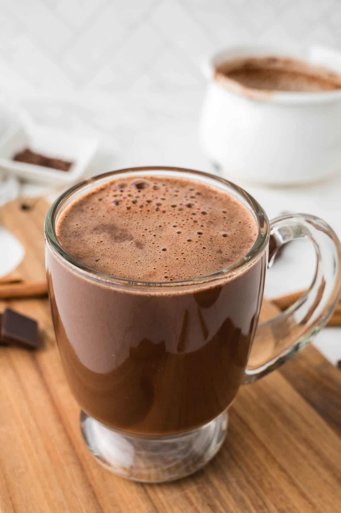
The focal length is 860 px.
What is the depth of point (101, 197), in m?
0.35
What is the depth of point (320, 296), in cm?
36.7
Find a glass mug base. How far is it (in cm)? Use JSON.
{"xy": [153, 450], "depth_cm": 36.5}
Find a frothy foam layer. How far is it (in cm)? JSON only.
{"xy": [156, 228], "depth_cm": 33.7}
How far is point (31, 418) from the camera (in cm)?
37.5
